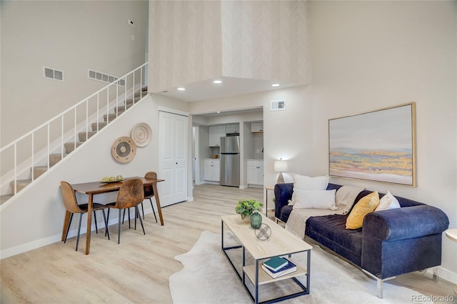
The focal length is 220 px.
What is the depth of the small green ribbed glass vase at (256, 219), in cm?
228.1
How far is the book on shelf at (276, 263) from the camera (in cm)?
192.2
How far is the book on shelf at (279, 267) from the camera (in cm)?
187.9
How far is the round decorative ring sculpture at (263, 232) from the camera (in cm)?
219.0
